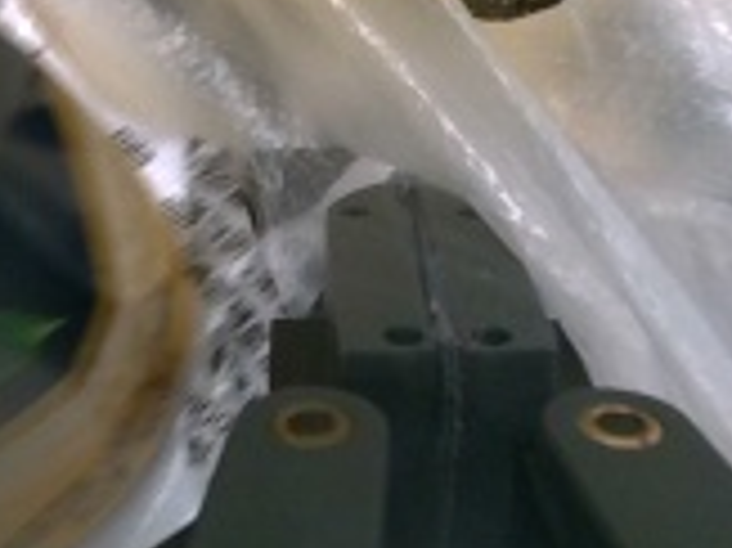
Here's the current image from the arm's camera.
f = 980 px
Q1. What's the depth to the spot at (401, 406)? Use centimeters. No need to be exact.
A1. Approximately 8 centimeters.

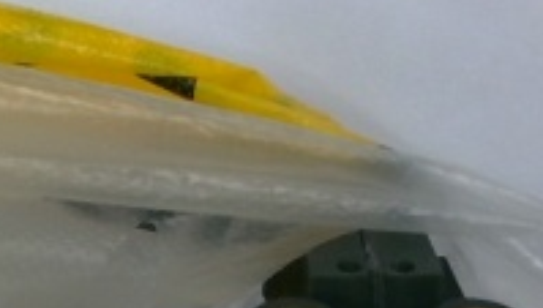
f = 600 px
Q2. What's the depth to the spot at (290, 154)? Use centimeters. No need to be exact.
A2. Approximately 11 centimeters.

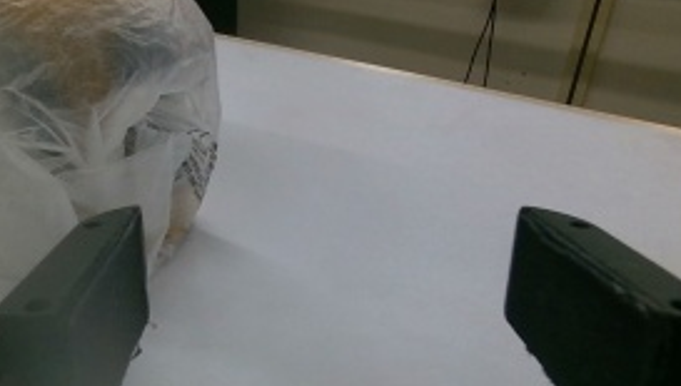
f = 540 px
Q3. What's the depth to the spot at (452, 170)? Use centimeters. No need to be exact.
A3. Approximately 36 centimeters.

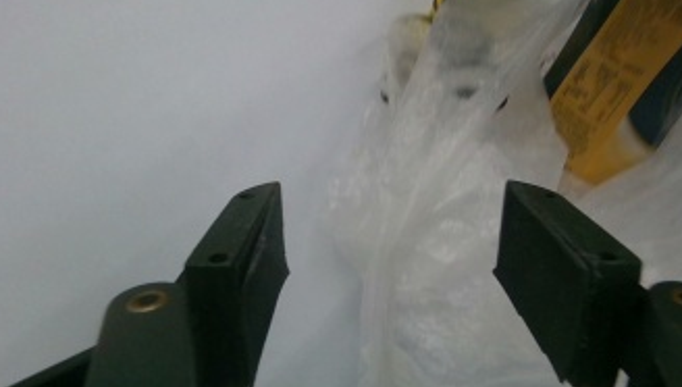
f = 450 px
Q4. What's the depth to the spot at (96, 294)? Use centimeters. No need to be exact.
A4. Approximately 16 centimeters.

